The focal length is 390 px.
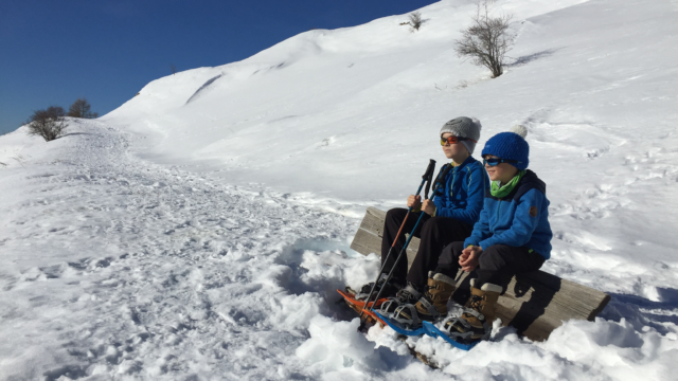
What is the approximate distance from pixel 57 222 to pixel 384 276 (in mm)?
4420

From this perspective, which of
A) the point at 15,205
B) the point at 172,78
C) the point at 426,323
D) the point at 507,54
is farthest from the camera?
the point at 172,78

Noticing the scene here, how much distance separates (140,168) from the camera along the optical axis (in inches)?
513

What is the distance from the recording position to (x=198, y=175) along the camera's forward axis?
11359mm

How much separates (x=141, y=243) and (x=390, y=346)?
3.19 m

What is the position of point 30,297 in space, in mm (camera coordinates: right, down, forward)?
(-2265, 789, 2863)

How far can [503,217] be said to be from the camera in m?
2.65

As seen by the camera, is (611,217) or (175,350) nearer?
(175,350)

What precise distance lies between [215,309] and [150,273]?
100 cm

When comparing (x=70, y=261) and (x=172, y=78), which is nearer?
(x=70, y=261)

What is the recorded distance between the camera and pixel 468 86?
16.0m

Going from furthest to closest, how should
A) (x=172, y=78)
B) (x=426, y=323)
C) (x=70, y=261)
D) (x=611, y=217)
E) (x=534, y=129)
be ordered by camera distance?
1. (x=172, y=78)
2. (x=534, y=129)
3. (x=611, y=217)
4. (x=70, y=261)
5. (x=426, y=323)

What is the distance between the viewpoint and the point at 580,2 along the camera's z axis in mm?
27453

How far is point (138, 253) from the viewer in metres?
4.05

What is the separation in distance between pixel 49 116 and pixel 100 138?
17.9ft

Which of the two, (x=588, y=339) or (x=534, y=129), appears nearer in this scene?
(x=588, y=339)

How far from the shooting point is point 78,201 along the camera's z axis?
6.36 m

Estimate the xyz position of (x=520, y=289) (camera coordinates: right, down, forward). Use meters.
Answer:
(1.28, 0.70, 2.75)

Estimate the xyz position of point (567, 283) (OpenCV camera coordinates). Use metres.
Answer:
(1.47, 0.60, 2.51)

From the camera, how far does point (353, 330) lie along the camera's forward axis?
221cm

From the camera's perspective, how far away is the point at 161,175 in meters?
11.3

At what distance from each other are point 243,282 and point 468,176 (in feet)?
6.92

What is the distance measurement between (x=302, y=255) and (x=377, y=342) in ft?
5.62
